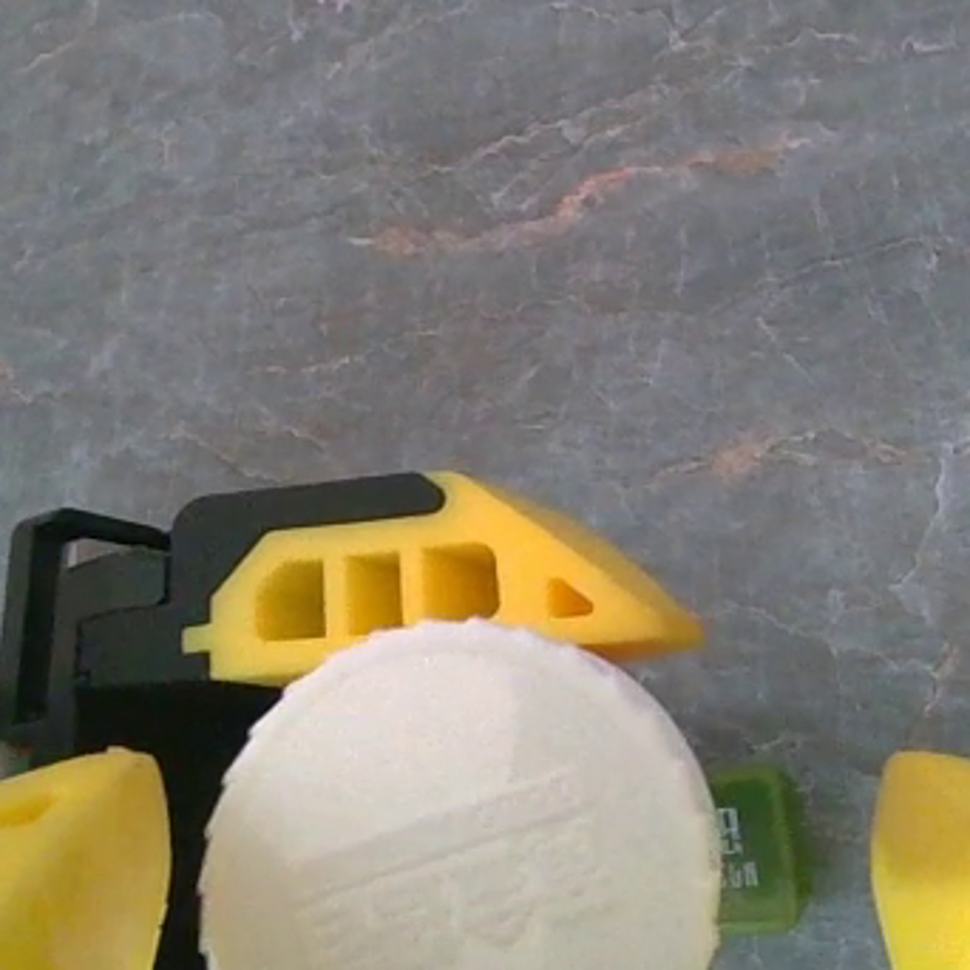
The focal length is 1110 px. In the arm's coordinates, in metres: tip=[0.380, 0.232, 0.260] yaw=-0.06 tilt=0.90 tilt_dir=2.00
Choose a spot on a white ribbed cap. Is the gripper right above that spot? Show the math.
White ribbed cap: at (463, 863)
Going straight down, the gripper lands at: (520, 804)
Offset right in the image ~ -0.005 m
Offset up in the image ~ -0.004 m
Image right, in the arm's axes = (cos(yaw), sin(yaw)) = (cos(-0.06), sin(-0.06)) = (0.998, -0.060)
Image up, in the arm's axes = (-sin(yaw), cos(yaw)) = (0.060, 0.998)
Move = offset right * image right + offset up * image up = -0.005 * (0.998, -0.060) + (-0.004) * (0.060, 0.998) = (-0.005, -0.004) m
New position = tip + move = (0.380, 0.232) + (-0.005, -0.004) = (0.375, 0.228) m
Length of the move = sqrt((-0.005)**2 + (-0.004)**2) = 0.006 m
Lined up (within 0.02 m)? 0.006 < 0.02, so yes
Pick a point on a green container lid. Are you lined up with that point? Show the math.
Green container lid: at (767, 877)
Going straight down, the gripper lands at: (520, 804)
Offset right in the image ~ -0.052 m, after correcting for the viewing angle (in raw pixels, the point is right of the landing spot)
Offset up in the image ~ -0.029 m
Image right, in the arm's axes = (cos(yaw), sin(yaw)) = (cos(-0.06), sin(-0.06)) = (0.998, -0.060)
Image up, in the arm's axes = (-sin(yaw), cos(yaw)) = (0.060, 0.998)
Move = offset right * image right + offset up * image up = -0.052 * (0.998, -0.060) + (-0.029) * (0.060, 0.998) = (-0.054, -0.026) m
New position = tip + move = (0.380, 0.232) + (-0.054, -0.026) = (0.326, 0.206) m
Length of the move = sqrt((-0.054)**2 + (-0.026)**2) = 0.060 m
Lined up (within 0.02 m)? 0.060 >= 0.02, so no
